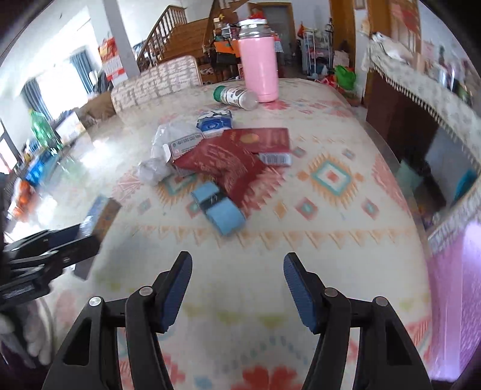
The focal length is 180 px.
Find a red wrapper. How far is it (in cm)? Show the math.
Location: (234, 167)
Endpoints: (195, 147), (250, 183)
Span in the image = √((250 - 195)² + (183 - 147)²) = 66 px
Real span ≈ 6.8 cm
Depth = focal length × real span / span in the image = 180 × 6.8 / 66 = 18.5 cm
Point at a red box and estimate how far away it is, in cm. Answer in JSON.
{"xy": [269, 142], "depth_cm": 20.0}
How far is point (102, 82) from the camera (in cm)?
180.7
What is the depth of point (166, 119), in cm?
36.7
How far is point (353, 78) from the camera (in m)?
1.755
